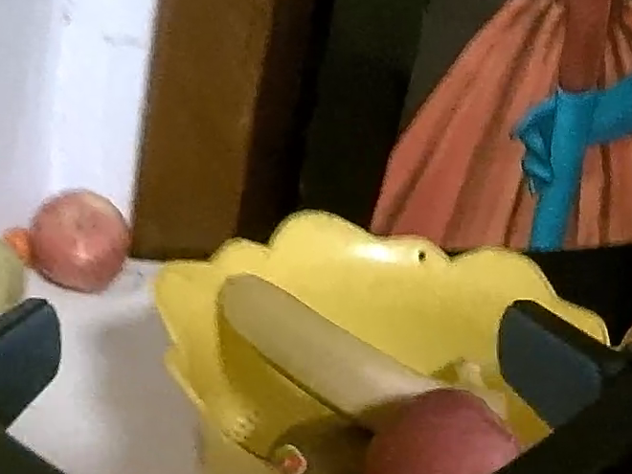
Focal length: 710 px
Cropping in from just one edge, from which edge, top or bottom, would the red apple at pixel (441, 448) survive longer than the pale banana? top
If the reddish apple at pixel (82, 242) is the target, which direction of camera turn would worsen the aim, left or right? right
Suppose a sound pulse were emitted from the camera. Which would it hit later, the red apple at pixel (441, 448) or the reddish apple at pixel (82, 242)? the reddish apple
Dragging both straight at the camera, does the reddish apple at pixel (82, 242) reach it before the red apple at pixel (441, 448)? no
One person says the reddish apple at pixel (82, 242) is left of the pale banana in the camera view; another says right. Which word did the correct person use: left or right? left
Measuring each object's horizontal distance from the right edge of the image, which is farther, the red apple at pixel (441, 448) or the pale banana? the pale banana
